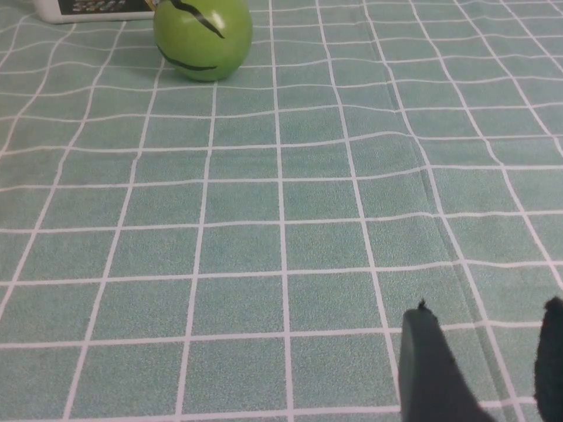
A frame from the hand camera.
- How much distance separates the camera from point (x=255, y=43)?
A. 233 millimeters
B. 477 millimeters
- B. 477 millimeters
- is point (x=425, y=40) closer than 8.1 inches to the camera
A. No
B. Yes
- A. No
